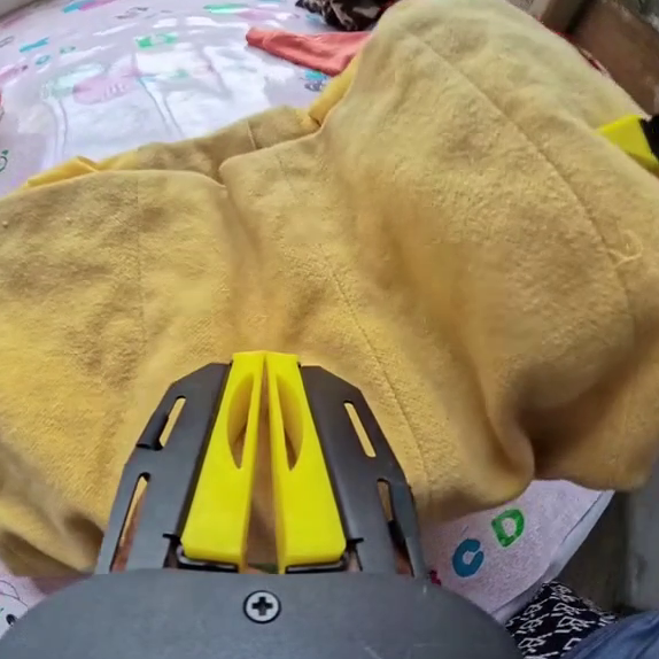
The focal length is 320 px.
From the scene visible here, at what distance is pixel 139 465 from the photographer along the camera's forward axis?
66 millimetres

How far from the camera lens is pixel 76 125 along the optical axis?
32.1 centimetres

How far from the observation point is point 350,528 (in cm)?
6.4

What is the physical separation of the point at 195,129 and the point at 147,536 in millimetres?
466

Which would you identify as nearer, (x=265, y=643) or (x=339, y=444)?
(x=265, y=643)

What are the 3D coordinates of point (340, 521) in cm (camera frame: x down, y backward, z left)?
(4.3, -6.6, -0.4)

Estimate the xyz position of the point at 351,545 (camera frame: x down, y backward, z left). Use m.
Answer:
(0.048, -0.063, -0.007)

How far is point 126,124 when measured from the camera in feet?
1.121

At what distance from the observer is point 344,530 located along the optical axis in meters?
0.064

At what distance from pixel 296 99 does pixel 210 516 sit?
561 mm

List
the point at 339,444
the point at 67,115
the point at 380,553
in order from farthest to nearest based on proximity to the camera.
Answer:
the point at 67,115
the point at 339,444
the point at 380,553

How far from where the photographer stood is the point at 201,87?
407mm

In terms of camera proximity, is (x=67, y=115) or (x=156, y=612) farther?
(x=67, y=115)

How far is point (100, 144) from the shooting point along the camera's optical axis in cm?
31.8

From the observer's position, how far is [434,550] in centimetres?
25.9

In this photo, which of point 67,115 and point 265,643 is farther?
point 67,115

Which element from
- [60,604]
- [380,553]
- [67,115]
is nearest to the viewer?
[60,604]

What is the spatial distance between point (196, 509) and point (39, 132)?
573 mm

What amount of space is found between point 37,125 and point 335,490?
24.12 inches

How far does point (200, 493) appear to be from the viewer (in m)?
0.065

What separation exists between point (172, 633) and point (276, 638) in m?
0.017

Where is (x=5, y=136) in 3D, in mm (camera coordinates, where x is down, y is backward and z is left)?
(-336, -284, 479)

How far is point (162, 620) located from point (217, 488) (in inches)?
1.35
